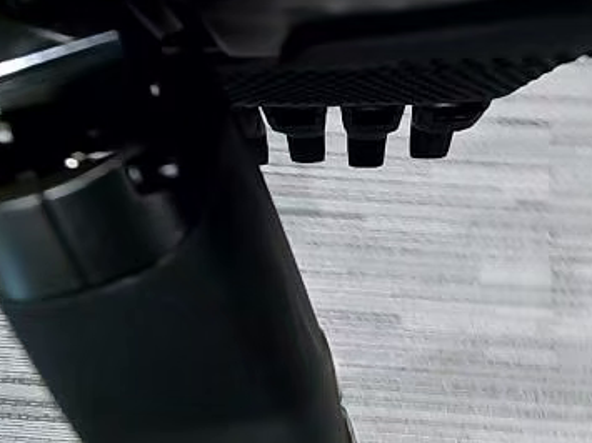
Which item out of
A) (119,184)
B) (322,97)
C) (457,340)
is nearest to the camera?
(119,184)

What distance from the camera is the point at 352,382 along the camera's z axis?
0.586 metres

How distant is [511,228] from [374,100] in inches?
23.92

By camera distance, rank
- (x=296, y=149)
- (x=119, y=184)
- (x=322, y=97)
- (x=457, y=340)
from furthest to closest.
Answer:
1. (x=457, y=340)
2. (x=296, y=149)
3. (x=322, y=97)
4. (x=119, y=184)

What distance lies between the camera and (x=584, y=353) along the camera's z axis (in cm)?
57.2

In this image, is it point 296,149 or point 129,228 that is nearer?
point 129,228

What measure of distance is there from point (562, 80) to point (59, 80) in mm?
741

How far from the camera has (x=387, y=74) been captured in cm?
6.2

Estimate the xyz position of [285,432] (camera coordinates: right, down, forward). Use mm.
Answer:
(-1, 28, 66)

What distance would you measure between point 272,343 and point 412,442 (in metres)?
0.577

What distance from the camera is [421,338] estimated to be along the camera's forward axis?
59.3cm

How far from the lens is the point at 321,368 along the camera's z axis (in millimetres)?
71

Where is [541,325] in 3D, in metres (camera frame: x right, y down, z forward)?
(0.298, 0.126, 0.585)

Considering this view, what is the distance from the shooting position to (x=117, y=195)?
4.7 centimetres

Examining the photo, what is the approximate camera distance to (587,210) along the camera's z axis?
61.5cm

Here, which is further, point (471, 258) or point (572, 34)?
point (471, 258)

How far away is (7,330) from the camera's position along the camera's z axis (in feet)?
2.086

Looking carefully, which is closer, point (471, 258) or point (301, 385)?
point (301, 385)

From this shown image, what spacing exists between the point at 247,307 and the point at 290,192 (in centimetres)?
59.8

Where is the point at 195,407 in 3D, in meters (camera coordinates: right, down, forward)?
(-0.012, 0.023, 0.061)

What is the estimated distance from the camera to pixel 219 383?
60mm

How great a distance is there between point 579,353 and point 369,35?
0.643m

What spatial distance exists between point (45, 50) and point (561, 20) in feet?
0.162
